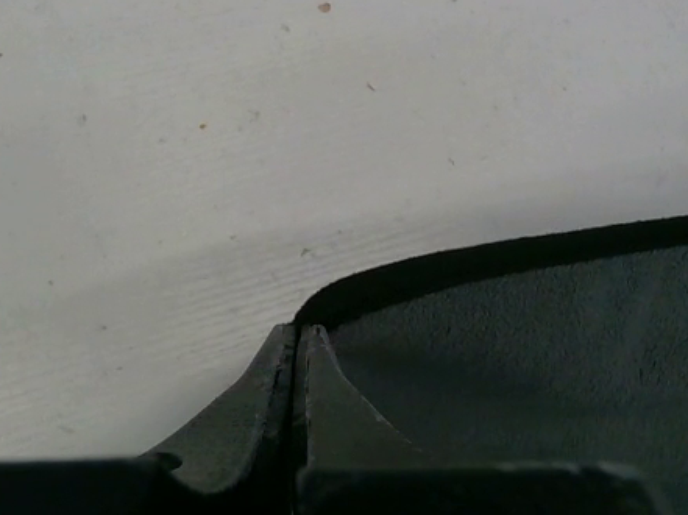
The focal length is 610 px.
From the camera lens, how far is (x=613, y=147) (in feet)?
1.052

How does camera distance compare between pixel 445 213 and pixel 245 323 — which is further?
pixel 445 213

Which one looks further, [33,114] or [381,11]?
[381,11]

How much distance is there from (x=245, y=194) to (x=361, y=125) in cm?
6.6

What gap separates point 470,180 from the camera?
29.7 centimetres

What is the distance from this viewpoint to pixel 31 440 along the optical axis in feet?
0.755

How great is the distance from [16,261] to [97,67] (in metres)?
0.092

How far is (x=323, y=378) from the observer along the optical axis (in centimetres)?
10.7

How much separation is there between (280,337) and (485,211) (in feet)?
0.608

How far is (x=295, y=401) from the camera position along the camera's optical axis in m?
0.098

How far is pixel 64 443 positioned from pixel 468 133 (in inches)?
8.91

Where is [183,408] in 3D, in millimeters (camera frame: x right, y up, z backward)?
(-65, -60, -245)

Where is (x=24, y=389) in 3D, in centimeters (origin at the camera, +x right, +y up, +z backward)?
(-12.3, -5.1, -23.3)

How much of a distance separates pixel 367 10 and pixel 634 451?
237mm

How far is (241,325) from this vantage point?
0.844ft

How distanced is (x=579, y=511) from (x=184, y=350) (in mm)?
232

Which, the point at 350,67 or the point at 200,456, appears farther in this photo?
the point at 350,67

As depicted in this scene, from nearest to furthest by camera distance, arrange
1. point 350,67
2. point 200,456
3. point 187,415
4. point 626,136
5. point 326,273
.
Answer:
point 200,456 < point 187,415 < point 326,273 < point 350,67 < point 626,136

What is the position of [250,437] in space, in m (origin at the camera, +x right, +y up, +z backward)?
(-0.013, -0.024, -0.083)

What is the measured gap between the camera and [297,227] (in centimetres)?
27.2

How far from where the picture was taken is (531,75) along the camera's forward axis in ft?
1.045

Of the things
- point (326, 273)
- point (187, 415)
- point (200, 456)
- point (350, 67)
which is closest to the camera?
point (200, 456)

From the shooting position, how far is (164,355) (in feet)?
0.813
